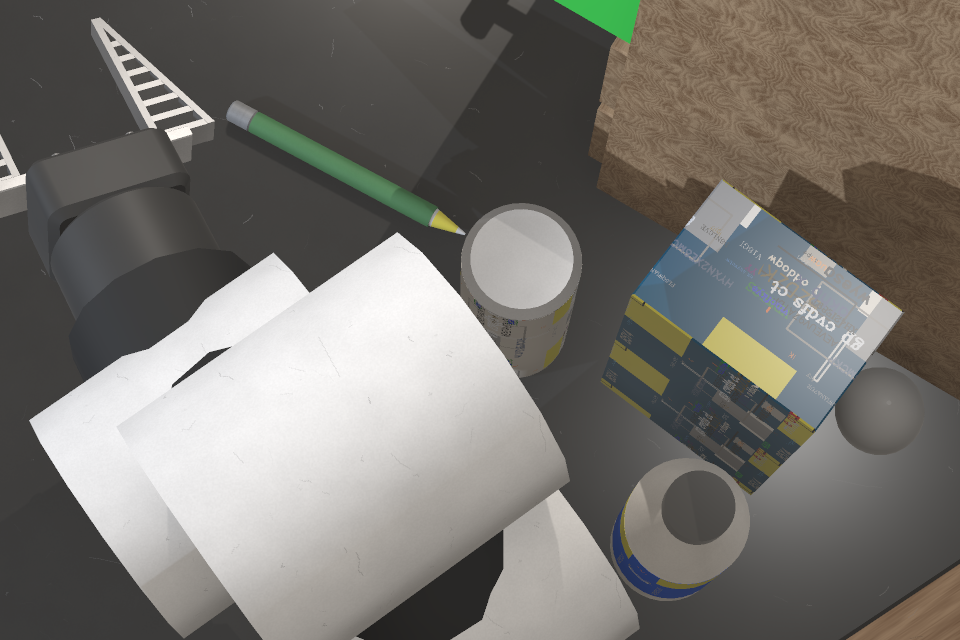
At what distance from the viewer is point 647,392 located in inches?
37.06

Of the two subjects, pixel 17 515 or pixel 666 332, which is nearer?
pixel 666 332

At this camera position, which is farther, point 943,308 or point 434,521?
point 943,308

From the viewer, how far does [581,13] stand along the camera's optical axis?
2.794ft

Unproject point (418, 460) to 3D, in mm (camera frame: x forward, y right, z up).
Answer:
(660, -20, -47)

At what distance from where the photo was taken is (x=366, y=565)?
66.5 centimetres

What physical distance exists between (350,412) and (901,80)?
230mm

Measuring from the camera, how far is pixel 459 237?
1.01 metres

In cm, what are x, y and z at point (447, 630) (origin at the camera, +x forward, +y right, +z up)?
(73.2, -1.2, -11.4)

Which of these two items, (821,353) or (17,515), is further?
(17,515)

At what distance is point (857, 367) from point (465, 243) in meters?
0.18

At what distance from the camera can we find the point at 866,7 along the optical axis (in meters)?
0.67

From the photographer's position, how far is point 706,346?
2.657 ft

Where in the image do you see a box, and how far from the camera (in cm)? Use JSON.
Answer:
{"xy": [744, 338], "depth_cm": 81.1}

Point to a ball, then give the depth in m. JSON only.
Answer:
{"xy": [880, 411], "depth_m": 0.946}

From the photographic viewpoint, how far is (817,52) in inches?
28.54

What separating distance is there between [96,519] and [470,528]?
0.533 feet

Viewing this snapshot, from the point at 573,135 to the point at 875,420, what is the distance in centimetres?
21.3

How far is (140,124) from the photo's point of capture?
90.8cm
